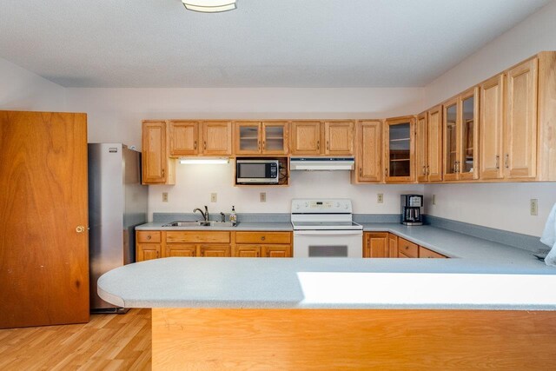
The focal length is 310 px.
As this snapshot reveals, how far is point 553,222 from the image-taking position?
1.88 metres

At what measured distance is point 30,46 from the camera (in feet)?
9.20

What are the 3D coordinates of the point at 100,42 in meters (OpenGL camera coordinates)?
(-1.53, 1.24, -2.72)

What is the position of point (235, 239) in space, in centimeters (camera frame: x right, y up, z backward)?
(-47, -61, -354)

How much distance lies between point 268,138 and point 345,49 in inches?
52.7

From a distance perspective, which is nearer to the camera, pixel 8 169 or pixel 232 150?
pixel 8 169

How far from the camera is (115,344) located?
8.59 feet

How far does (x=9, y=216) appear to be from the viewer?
2.85 m

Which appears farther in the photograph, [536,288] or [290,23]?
[290,23]

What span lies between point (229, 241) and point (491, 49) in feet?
10.2

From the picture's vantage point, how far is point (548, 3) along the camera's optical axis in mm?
2107

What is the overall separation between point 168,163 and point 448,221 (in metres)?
3.24

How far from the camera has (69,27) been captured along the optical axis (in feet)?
8.08

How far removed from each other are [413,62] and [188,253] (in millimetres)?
3134

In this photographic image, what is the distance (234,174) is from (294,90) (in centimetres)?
133

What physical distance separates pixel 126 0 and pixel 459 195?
11.0 ft

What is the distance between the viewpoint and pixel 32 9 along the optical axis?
221 cm

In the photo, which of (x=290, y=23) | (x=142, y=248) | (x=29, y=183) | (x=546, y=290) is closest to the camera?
(x=546, y=290)

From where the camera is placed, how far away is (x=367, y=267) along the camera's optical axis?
1696mm

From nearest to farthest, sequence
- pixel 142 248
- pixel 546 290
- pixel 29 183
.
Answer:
pixel 546 290 → pixel 29 183 → pixel 142 248

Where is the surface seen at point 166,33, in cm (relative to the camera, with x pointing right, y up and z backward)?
(-91, 124, -256)

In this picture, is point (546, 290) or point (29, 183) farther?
point (29, 183)

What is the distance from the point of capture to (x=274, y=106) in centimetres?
404
